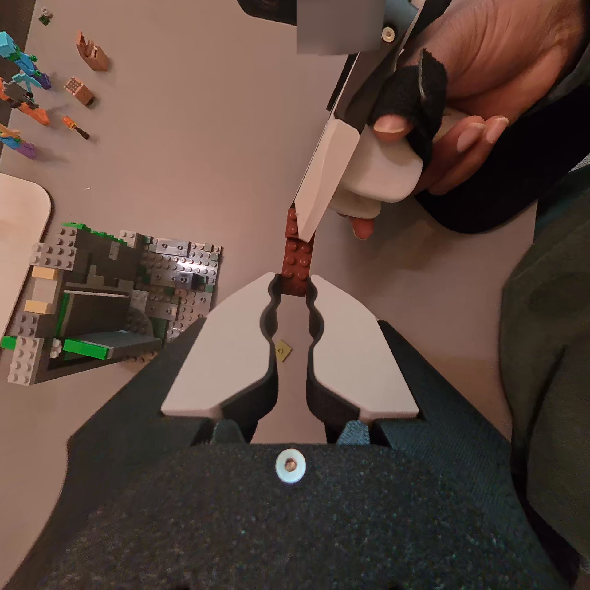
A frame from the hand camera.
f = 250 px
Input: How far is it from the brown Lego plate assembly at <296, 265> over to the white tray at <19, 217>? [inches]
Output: 12.7 inches.
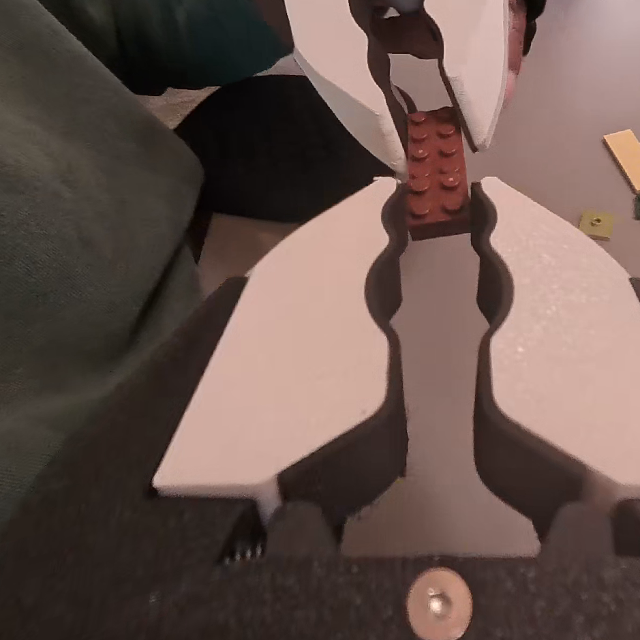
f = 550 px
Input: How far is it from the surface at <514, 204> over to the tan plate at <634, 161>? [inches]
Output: 8.1 inches.
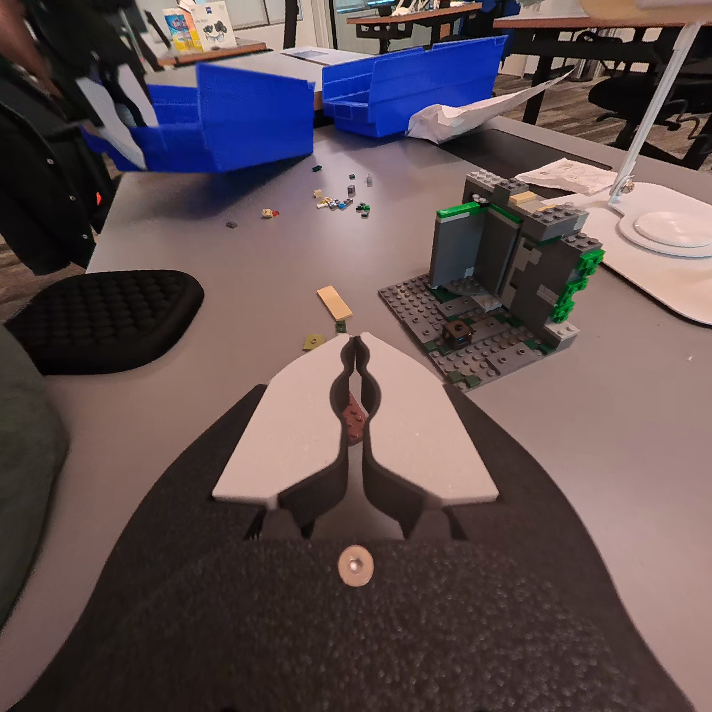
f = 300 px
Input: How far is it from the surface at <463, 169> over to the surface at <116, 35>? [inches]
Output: 17.9 inches.
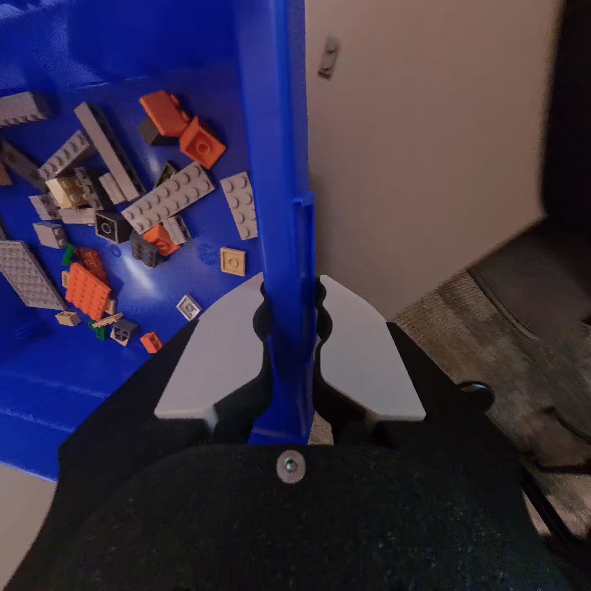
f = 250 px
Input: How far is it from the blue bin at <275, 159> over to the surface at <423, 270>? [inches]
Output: 6.8 inches.
